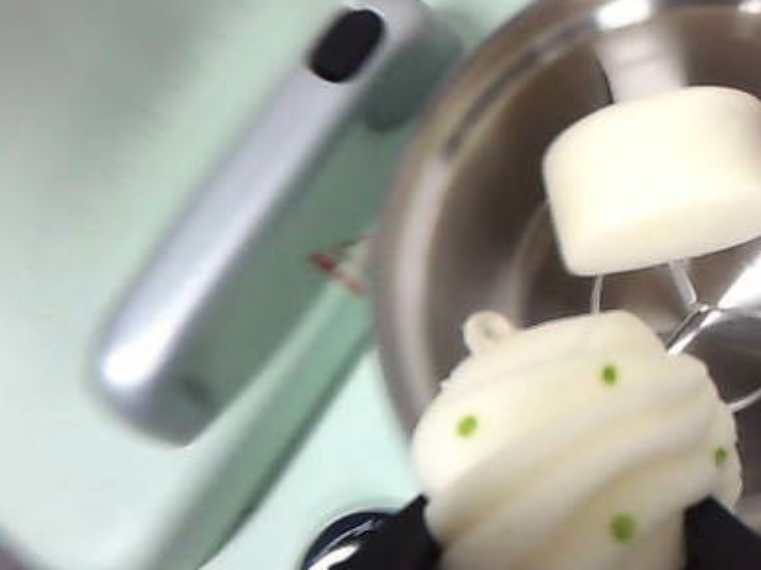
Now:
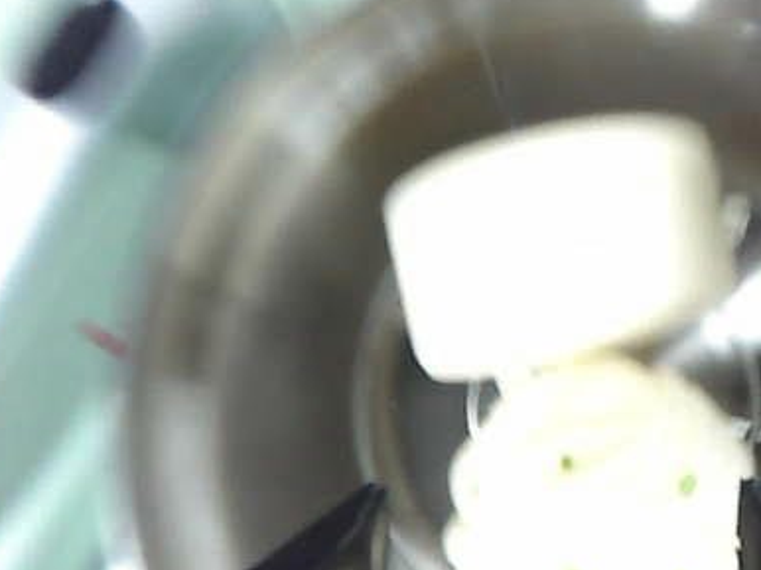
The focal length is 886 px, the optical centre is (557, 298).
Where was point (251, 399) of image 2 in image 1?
[453, 273]
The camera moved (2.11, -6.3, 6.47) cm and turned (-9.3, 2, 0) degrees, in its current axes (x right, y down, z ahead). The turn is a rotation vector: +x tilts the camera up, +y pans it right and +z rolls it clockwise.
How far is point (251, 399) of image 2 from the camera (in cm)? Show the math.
Match in image 1: (453, 273)
Lens distortion: small
Corrected for the turn = (453, 273) rotated by (9.3, -2, 0) degrees = (419, 127)
Disparity in y = 127 − 399 = -272 px
Pixels from centre = 127 − 298 = -171 px
Depth = (focal length × move down − pixels from centre × move ahead) ÷ disparity = (886 × (-6.3) − (-171) × 6.47) ÷ (-272) = (-5581.8 − (-1106.37)) ÷ (-272) = -4475.43 ÷ (-272) = 16.5 cm
